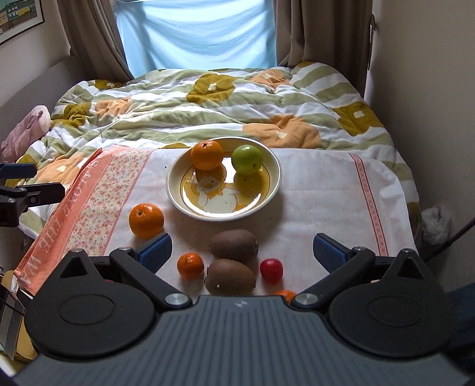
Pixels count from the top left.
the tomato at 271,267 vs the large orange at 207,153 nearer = tomato
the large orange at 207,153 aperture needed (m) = 0.061
